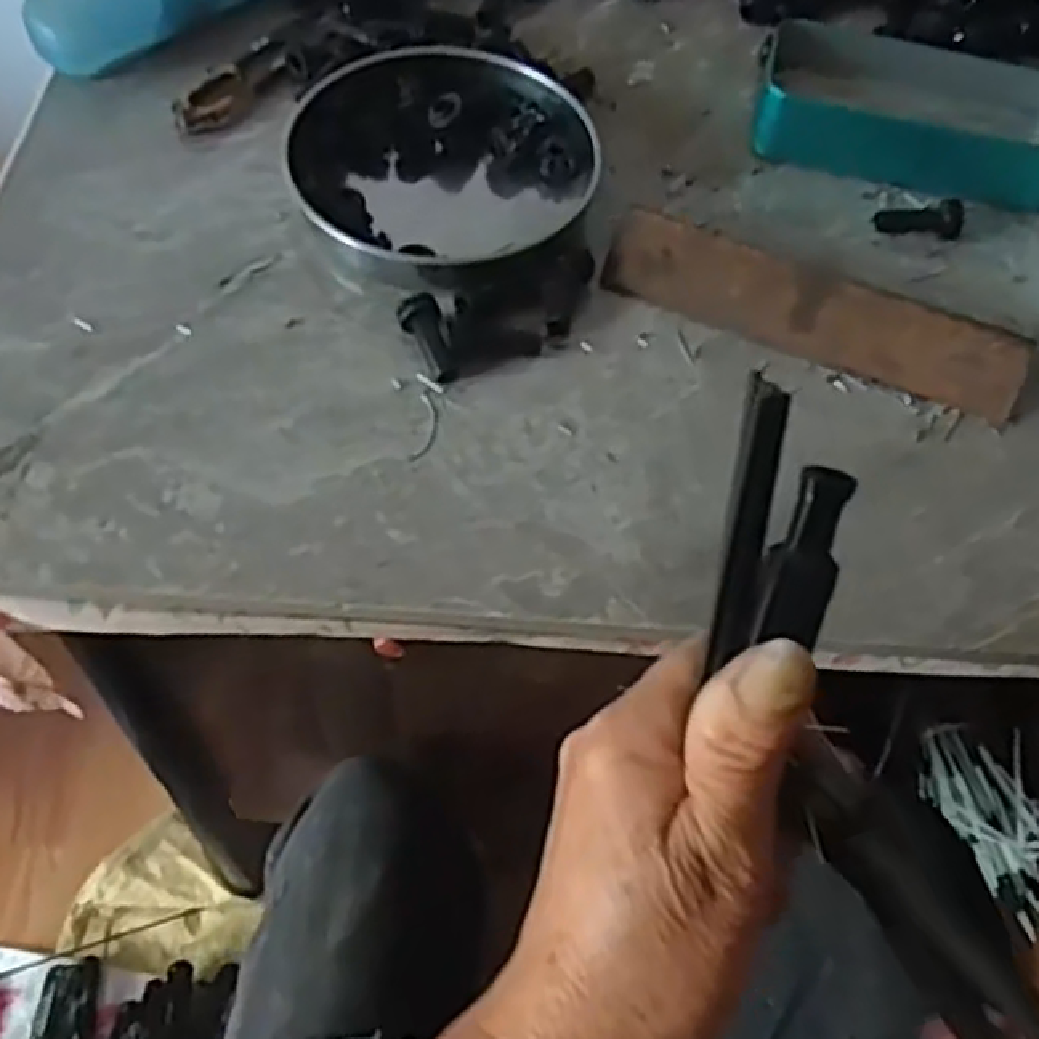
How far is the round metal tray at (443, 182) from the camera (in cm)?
46.8
